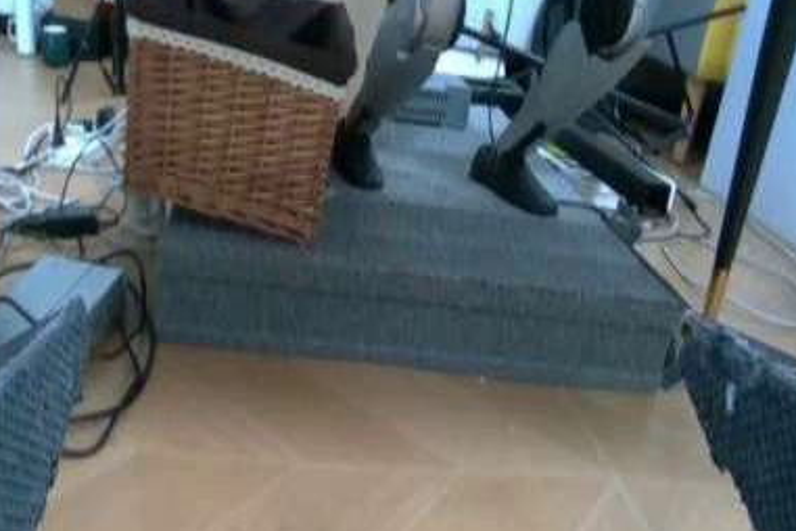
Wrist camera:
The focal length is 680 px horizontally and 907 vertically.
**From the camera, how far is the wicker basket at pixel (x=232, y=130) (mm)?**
940 millimeters

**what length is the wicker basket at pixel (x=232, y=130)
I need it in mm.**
279 millimeters

